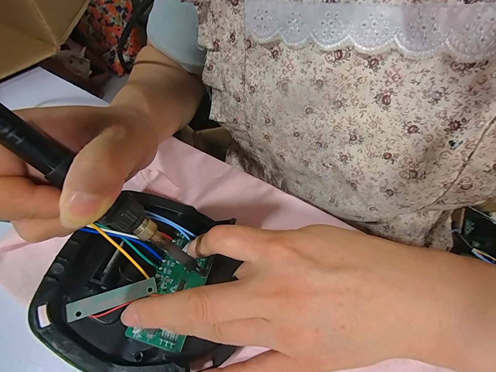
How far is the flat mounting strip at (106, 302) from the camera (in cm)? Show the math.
Edges: (66, 314), (155, 284)
Physical size ~ 6.6 cm
Size in the image = sqrt((155 - 66)**2 + (314 - 284)**2) = 94 px
Focal length ~ 240 px
Depth = focal length * physical size / size in the image = 240 * 6.6 / 94 = 16.9 cm
